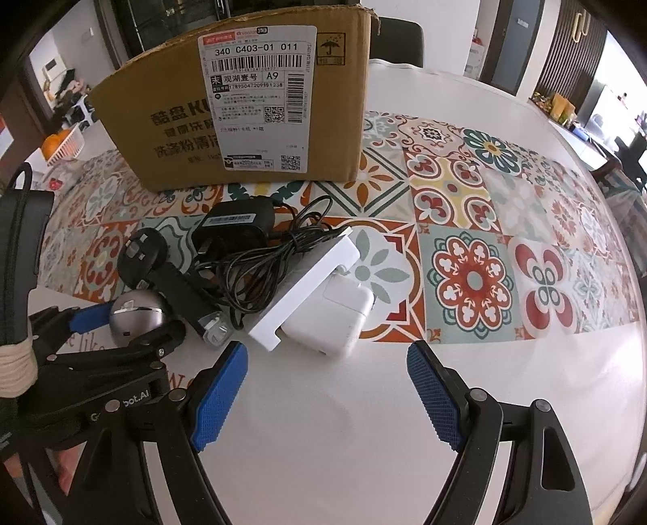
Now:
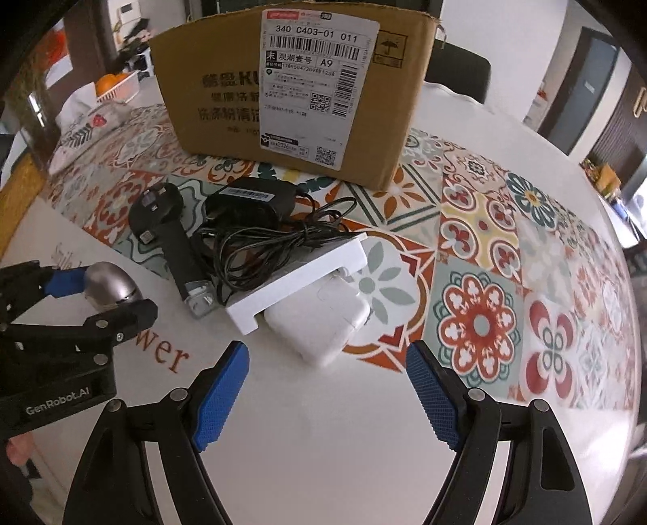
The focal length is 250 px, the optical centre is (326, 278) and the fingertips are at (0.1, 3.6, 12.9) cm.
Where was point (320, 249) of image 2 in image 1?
[311, 252]
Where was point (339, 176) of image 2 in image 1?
[307, 177]
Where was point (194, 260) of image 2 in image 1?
[198, 295]
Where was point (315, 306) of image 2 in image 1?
[325, 307]
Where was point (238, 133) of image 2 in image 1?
[200, 161]
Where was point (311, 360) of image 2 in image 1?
[334, 354]
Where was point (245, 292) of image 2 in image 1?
[258, 312]
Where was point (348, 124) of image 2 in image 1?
[306, 128]
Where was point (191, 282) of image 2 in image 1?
[203, 317]
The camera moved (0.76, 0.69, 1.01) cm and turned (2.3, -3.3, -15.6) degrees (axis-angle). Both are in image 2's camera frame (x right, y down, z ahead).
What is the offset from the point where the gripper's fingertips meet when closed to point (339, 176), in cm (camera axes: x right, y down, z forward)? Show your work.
Same point in image 1: (307, 177)
Lens distortion: small
Without the rotation = (307, 177) rotated by (-2.3, 3.3, 15.6) degrees = (348, 189)
Shift in y = 189 − 176 = 13 px
Pixels from centre = 189 − 278 = -89 px
Depth = (focal length × move down − pixels from centre × move ahead) ÷ shift = (250 × 0.69 − (-89) × 1.01) ÷ 13 = (172.5 − (-89.89)) ÷ 13 = 262.39 ÷ 13 = 20.2 cm
Right of the camera ≈ 1.1 cm
Down from the camera ≈ -8.8 cm
From the fingertips = (right, down, depth) − fingertips = (1.1, -8.8, 20.2) − (0.1, 3.6, 12.9) = (1.0, -12.4, 7.3) cm
Between the fingers? no
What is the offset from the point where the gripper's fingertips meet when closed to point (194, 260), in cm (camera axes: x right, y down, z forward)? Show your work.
Same point in image 1: (198, 295)
Lens distortion: too large to triangulate
Depth ≈ 13.9 cm
Right of the camera ≈ -8.2 cm
Down from the camera ≈ -1.1 cm
From the fingertips = (right, down, depth) − fingertips = (-8.2, -1.1, 13.9) − (0.1, 3.6, 12.9) = (-8.3, -4.7, 1.0) cm
Between the fingers? no
